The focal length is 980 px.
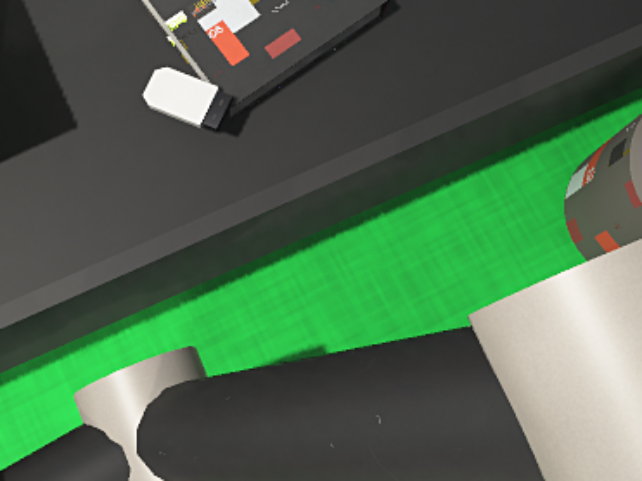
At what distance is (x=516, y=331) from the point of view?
0.750 feet

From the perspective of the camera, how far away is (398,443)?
0.28 metres

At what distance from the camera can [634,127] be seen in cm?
51.4

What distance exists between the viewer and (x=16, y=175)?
0.58m

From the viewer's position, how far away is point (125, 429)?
1.282ft

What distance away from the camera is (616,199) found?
52.6cm

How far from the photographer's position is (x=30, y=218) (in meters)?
0.57
